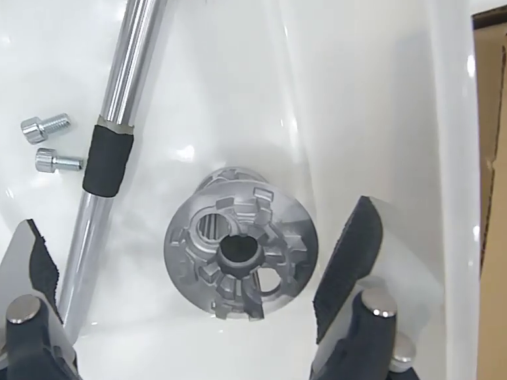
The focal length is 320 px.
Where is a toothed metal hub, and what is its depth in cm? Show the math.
Position in the image: (239, 244)
Opposite edges: (180, 208), (301, 290)
Size in pixels = sqrt((301 - 180)^2 + (290 - 208)^2) = 146 px
True size ≈ 5.5 cm
Distance = focal length * true size / size in pixels = 320 * 5.5 / 146 = 12.1 cm
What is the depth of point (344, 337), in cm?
7.1
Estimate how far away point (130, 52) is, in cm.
14.7
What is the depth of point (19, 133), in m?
0.163
